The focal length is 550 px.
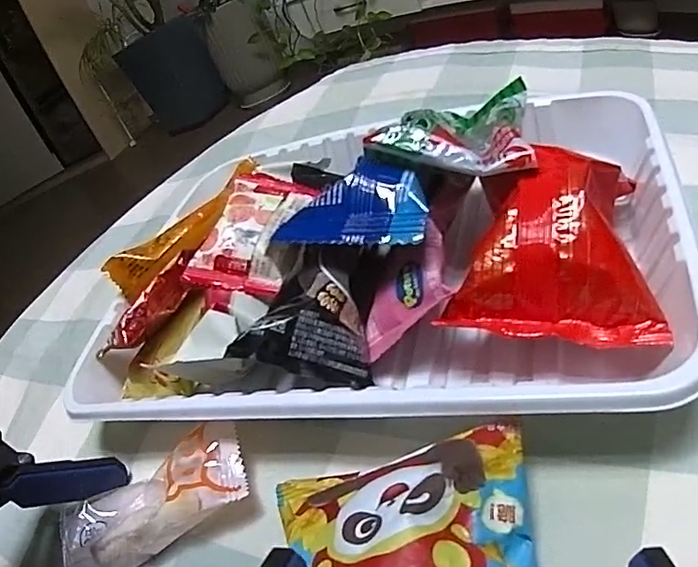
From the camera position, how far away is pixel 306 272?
21.0 cm

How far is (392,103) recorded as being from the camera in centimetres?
39.6

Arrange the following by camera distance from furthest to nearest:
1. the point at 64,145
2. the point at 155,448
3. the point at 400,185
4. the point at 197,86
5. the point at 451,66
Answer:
the point at 64,145 > the point at 197,86 > the point at 451,66 > the point at 155,448 > the point at 400,185

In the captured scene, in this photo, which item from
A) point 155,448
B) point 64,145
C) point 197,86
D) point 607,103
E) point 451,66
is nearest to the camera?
point 155,448

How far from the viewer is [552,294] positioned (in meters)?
0.168

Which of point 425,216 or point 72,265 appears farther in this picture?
point 72,265

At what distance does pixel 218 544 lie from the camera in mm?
176

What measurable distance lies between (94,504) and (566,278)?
0.211 meters

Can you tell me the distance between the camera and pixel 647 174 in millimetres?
207

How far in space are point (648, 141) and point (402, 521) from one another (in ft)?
0.642

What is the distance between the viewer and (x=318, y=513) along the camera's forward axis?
145 millimetres

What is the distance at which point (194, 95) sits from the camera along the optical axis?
2386 millimetres

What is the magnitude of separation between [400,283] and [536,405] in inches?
2.95

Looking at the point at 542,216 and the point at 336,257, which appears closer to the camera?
the point at 542,216

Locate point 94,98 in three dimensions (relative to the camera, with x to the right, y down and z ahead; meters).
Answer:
(-1.451, -1.098, 2.709)

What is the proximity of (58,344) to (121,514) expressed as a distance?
19.9 centimetres

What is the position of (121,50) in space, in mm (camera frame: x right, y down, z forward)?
(-1094, -1132, 2240)

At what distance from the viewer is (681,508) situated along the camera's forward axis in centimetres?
11.8

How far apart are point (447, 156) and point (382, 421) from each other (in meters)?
0.099

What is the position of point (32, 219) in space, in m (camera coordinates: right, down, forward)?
(-1.927, -0.494, 2.899)

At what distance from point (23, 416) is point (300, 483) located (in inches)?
9.71

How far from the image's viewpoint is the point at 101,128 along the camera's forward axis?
279.9cm

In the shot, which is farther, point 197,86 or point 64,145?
point 64,145
